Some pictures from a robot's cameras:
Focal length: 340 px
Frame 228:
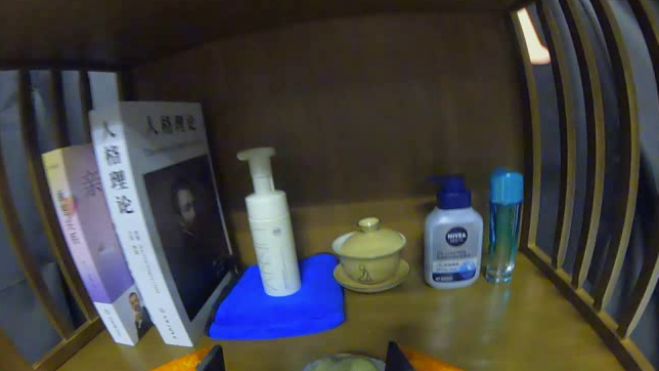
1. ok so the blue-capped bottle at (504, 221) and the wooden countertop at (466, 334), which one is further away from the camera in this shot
blue-capped bottle
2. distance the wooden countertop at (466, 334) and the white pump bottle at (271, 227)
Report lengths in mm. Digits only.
225
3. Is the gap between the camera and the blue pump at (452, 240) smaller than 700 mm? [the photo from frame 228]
yes
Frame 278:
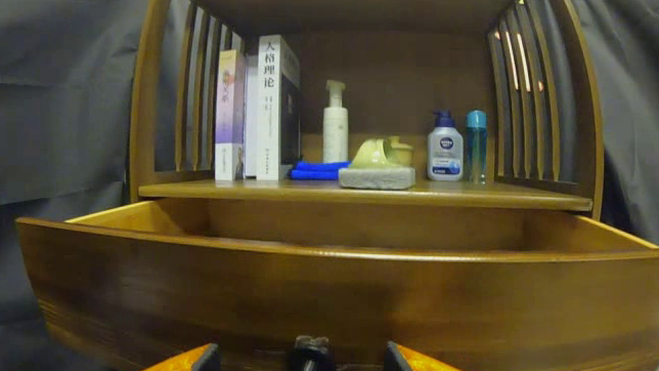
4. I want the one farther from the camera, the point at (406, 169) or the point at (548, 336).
point at (406, 169)
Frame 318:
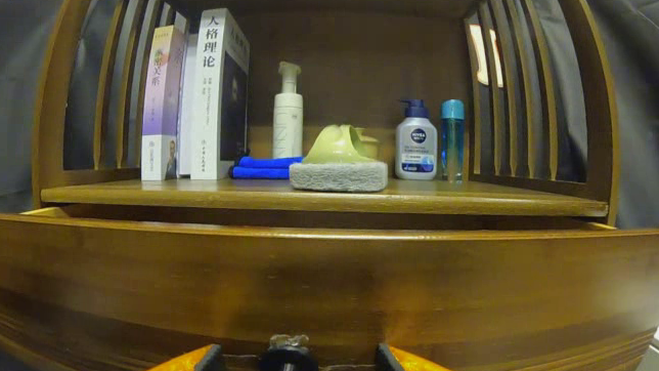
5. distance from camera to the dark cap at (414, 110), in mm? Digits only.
486
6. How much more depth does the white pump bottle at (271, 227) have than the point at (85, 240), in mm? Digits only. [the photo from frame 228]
91
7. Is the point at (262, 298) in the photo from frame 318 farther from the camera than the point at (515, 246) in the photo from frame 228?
no
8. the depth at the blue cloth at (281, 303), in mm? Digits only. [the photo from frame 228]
310
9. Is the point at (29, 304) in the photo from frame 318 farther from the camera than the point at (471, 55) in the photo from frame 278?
no
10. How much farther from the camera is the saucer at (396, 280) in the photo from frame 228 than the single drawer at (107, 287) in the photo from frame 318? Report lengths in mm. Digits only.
213
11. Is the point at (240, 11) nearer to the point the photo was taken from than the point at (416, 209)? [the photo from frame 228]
yes
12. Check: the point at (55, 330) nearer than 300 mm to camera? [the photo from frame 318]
yes
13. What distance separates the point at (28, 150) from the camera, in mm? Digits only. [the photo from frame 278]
606
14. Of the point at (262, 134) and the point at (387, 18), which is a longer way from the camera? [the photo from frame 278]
point at (387, 18)
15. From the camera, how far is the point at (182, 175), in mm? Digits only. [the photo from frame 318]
431
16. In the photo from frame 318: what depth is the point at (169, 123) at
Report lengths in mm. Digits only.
394
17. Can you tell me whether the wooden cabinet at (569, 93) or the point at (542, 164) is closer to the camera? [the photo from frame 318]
wooden cabinet at (569, 93)
